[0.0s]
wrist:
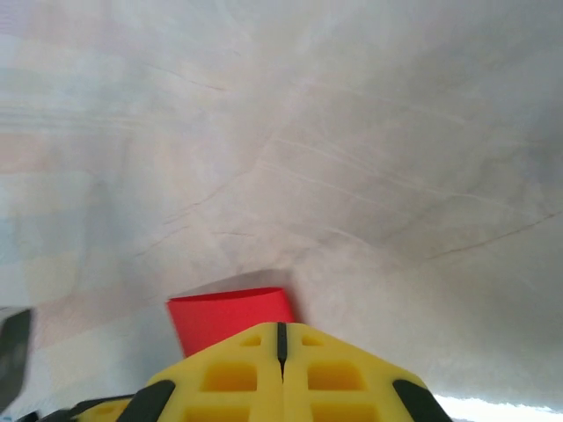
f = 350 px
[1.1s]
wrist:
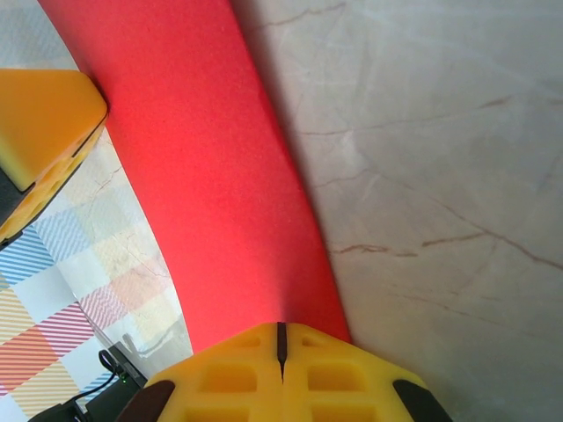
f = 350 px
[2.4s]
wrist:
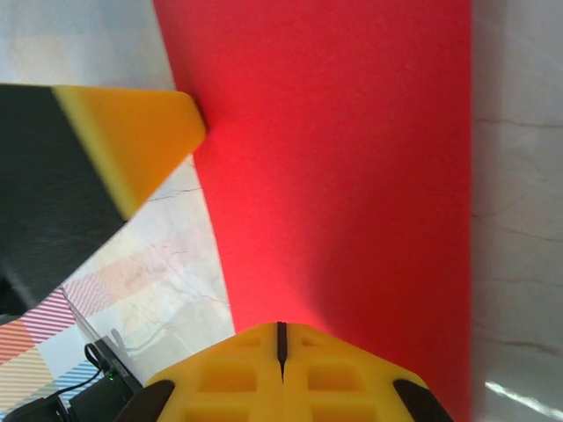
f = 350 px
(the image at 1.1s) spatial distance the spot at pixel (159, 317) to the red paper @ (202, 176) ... 15 cm.
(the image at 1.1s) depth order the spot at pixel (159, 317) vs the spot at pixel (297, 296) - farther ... The spot at pixel (159, 317).
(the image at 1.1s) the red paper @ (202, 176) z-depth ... 9 cm.
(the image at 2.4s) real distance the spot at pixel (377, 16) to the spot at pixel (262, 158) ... 5 cm.
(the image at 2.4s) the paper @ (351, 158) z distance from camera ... 8 cm.
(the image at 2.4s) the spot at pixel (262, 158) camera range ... 10 cm.
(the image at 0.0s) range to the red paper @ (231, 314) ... 16 cm.
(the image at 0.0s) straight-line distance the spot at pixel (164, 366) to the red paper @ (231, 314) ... 9 cm.
